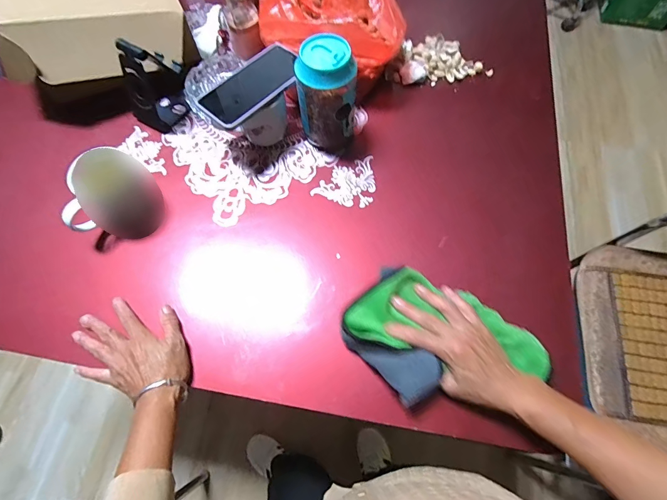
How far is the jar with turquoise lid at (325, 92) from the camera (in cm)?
52.1
